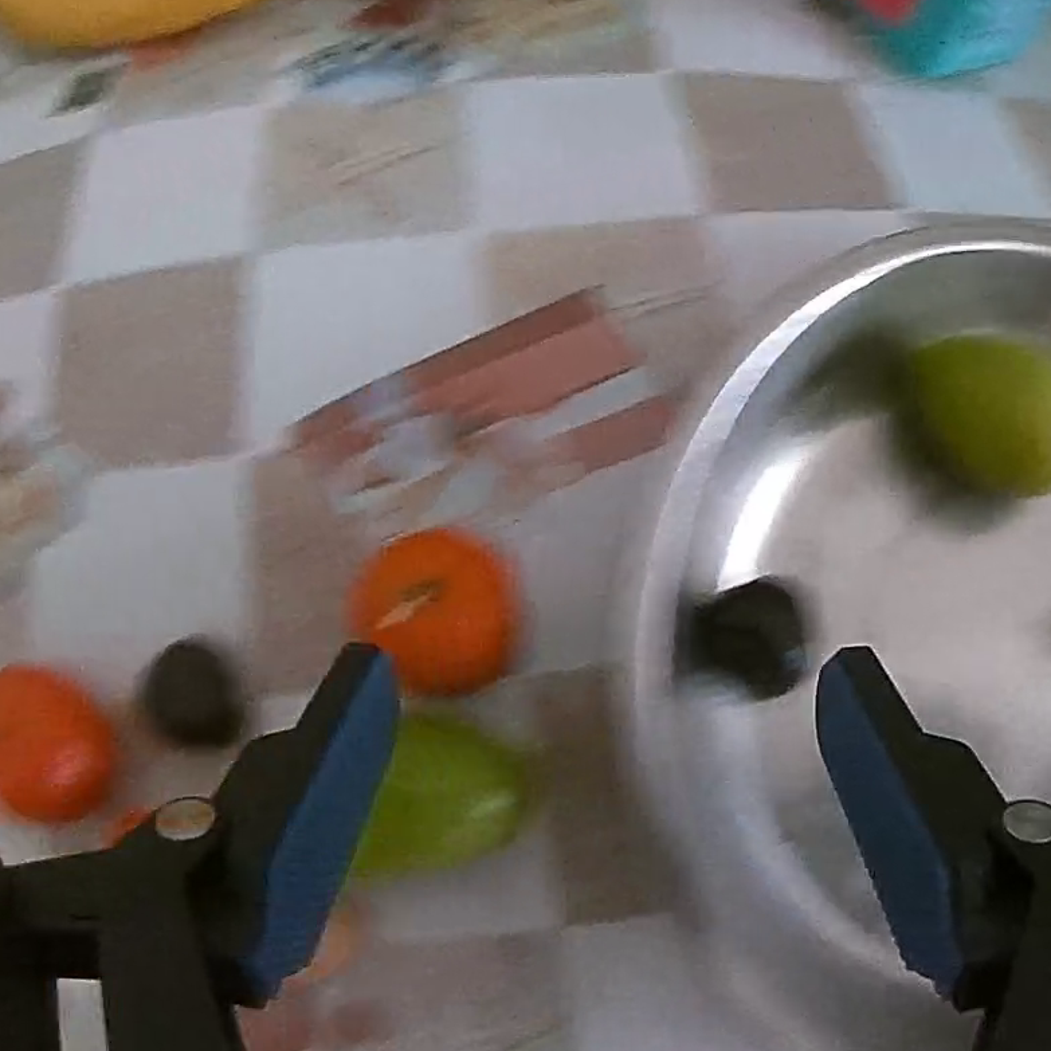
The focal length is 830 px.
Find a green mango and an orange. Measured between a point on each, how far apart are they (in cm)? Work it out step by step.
Green mango: at (454, 793), depth ≈ 15.2 cm
Orange: at (432, 599), depth ≈ 16.6 cm
Offset in the image plane ≈ 3.8 cm
Depth offset = 16.6 - 15.2 = 1.4 cm
Total distance = √(offset in the image plane² + depth offset²) = √(3.8² + 1.4²) = 4.0 cm
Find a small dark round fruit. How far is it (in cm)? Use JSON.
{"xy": [193, 702], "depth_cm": 16.5}
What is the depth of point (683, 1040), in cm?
15.8
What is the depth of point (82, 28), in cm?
24.0
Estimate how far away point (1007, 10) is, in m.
0.242
